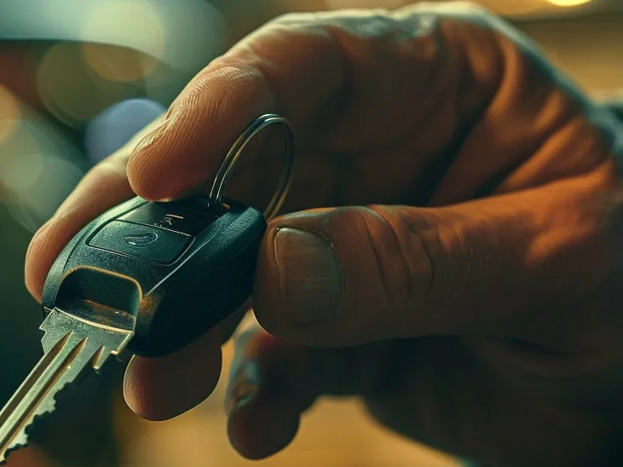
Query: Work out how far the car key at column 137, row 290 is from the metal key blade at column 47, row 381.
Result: Roughly 23 millimetres
